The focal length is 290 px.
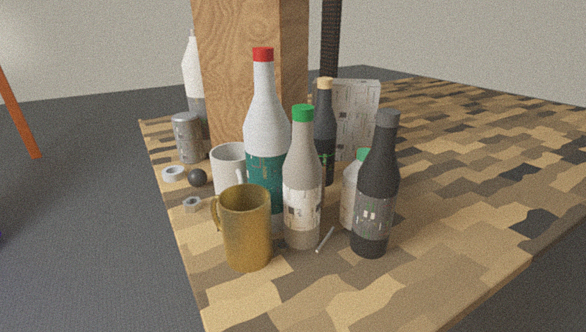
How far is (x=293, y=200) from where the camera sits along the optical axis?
1.412 ft

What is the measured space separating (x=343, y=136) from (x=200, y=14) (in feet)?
1.34

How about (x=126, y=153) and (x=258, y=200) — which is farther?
(x=126, y=153)

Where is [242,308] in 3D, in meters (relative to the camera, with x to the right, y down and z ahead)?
(-0.066, 0.188, 0.378)

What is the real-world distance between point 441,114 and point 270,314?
39.88 inches

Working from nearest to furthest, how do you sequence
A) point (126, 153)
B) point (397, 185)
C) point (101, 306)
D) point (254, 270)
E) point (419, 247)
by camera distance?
point (397, 185) < point (254, 270) < point (419, 247) < point (101, 306) < point (126, 153)

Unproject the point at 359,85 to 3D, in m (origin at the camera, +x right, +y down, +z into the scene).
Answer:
(0.153, -0.184, 0.656)

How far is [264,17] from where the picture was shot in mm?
487

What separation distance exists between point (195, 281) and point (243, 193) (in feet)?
0.47

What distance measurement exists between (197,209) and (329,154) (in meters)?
0.29

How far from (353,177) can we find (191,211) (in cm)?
31.6

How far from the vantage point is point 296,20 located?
2.012 feet

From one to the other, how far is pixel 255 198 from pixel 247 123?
0.12 m

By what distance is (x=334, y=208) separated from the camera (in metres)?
0.57

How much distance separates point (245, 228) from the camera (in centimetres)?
39.1

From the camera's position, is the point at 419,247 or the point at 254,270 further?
the point at 419,247

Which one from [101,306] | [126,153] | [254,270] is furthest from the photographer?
[126,153]

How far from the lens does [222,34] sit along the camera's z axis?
1.684 feet

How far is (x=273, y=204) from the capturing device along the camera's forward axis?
1.574 feet

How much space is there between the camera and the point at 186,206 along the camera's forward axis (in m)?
0.55

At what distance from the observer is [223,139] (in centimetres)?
61.3

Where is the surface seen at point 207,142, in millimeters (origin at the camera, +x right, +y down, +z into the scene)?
(-234, -64, 785)
